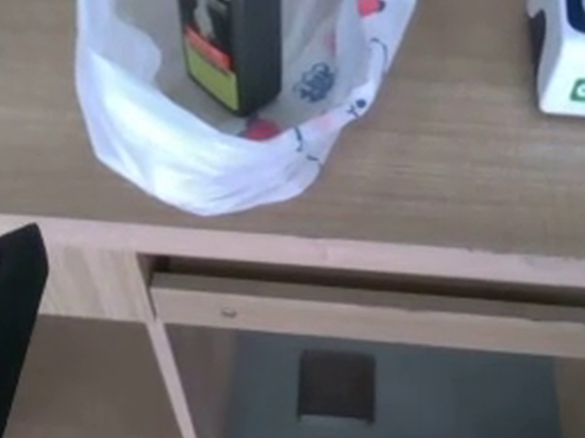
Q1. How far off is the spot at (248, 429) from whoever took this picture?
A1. 1.074 metres.

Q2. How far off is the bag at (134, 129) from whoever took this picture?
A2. 0.375 metres.

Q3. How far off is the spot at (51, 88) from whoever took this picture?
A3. 0.496 metres.

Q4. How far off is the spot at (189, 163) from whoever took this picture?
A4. 0.378 metres.

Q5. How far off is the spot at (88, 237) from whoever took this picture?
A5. 0.441 metres.

